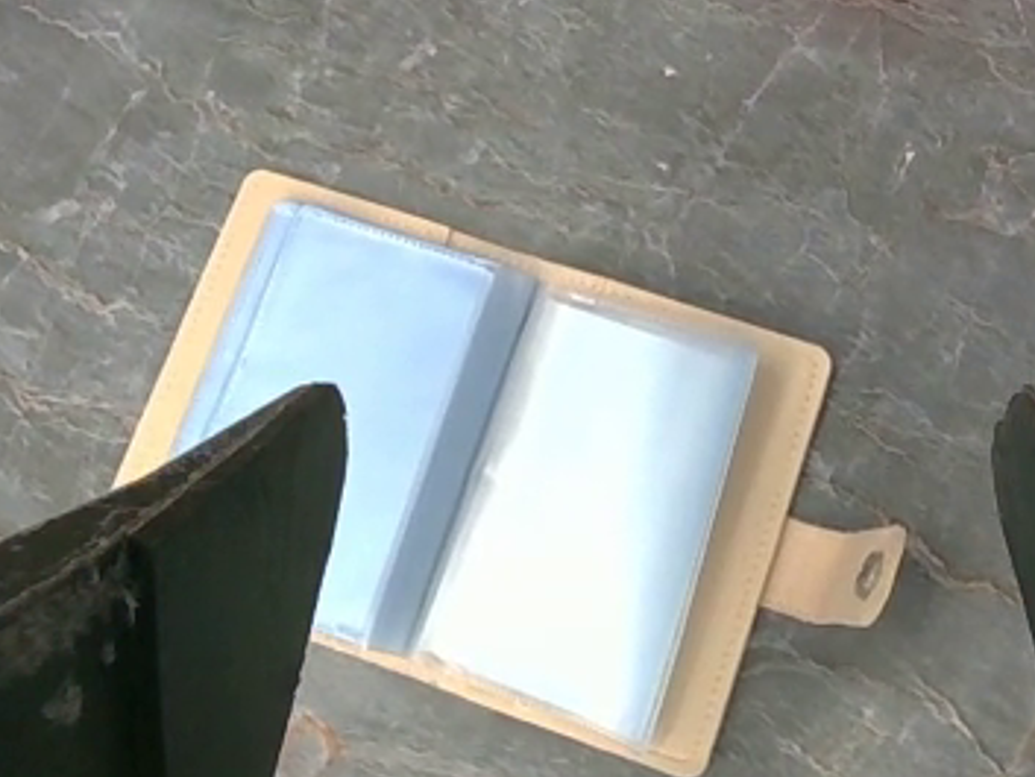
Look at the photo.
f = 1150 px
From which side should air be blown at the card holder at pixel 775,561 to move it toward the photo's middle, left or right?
right
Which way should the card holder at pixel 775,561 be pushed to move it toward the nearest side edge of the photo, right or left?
right
